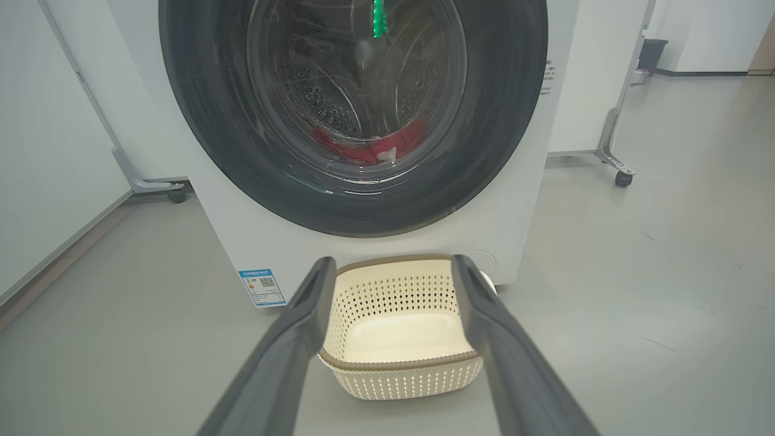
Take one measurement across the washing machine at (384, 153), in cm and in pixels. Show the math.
Real size ≈ 58.9 cm
Opposite edges: (181, 153), (546, 153)
Apparent size = 546 - 181 = 365 px
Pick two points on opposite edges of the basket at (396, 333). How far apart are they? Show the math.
Real size ≈ 24.5 cm
Opposite edges: (385, 259), (406, 398)
Apparent size = √((406 - 385)² + (398 - 259)²) = 141 px
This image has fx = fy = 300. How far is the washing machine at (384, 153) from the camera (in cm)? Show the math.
Depth = focal length × real size / apparent size = 300 × 58.9 / 365 = 48.4 cm
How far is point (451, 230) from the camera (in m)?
0.571
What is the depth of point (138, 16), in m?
0.350
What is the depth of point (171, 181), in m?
1.111
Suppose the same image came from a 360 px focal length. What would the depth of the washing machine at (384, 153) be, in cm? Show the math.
Depth = focal length × real size / apparent size = 360 × 58.9 / 365 = 58.1 cm
